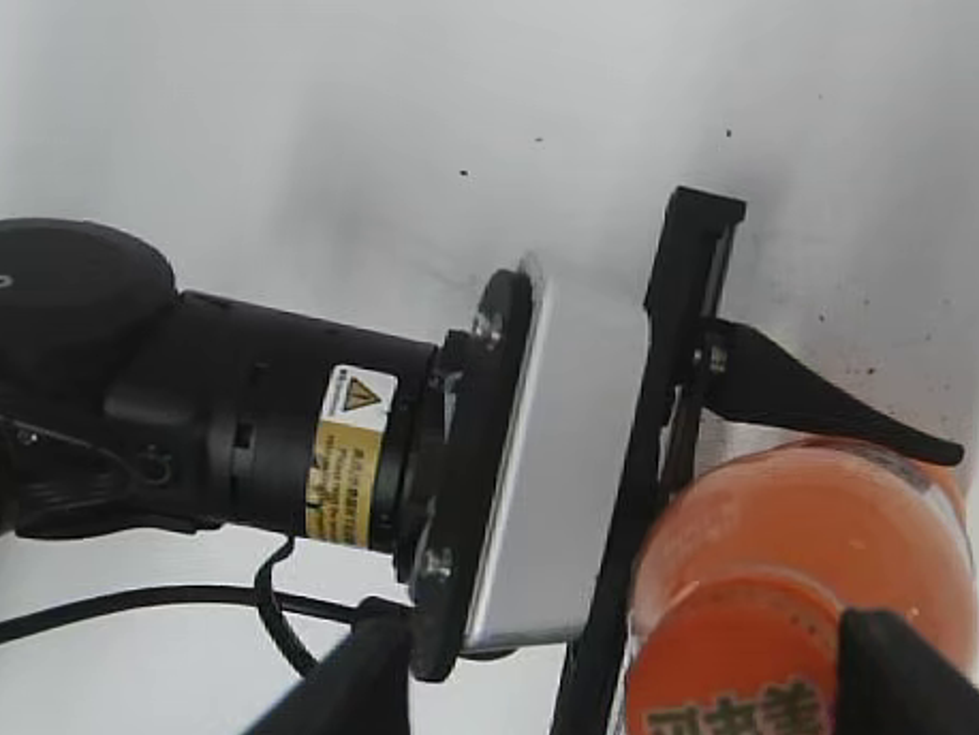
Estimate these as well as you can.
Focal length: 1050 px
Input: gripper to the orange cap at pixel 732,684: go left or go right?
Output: Pretty sure it's right.
